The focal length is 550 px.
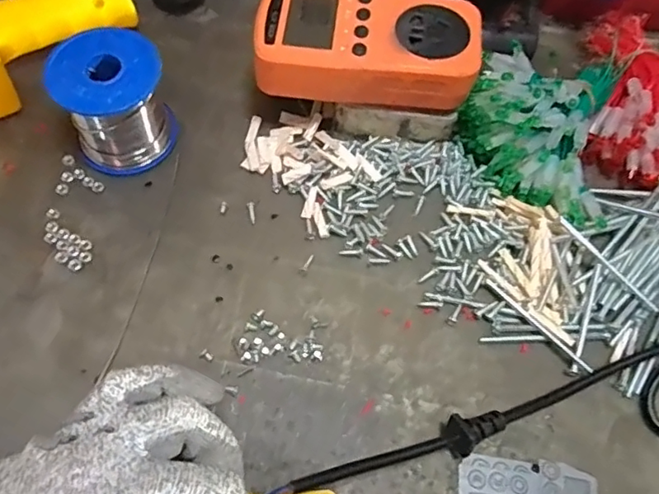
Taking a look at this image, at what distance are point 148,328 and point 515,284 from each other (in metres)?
0.21

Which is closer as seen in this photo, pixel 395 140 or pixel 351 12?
pixel 351 12

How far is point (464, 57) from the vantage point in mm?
319

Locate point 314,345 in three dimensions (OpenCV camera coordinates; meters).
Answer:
(-0.009, 0.054, 0.303)

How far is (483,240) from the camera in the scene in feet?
1.12

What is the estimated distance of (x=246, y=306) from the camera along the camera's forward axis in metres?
0.31

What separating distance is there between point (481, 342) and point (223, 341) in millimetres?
143

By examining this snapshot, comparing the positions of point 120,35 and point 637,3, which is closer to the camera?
point 120,35

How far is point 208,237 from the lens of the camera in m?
0.33

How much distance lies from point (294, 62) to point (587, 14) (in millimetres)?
243

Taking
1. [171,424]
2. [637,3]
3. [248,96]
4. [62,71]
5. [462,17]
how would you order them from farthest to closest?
[637,3]
[248,96]
[462,17]
[62,71]
[171,424]

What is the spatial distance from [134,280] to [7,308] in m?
0.07

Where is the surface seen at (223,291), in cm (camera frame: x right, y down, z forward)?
(-6.1, 2.6, 31.6)

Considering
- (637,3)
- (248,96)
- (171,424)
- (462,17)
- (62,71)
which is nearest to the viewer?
(171,424)

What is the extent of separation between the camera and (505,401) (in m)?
0.30

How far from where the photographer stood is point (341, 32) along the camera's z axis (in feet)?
1.05

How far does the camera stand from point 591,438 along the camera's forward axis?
0.994 feet

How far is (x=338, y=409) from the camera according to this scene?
0.29 metres

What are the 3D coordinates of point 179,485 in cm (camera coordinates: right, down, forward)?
(-5.0, 7.9, 17.8)

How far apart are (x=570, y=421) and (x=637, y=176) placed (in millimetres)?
164

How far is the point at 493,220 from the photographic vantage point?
34.8cm

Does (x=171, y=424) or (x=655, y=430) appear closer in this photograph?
(x=171, y=424)

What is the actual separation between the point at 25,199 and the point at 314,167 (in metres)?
0.18
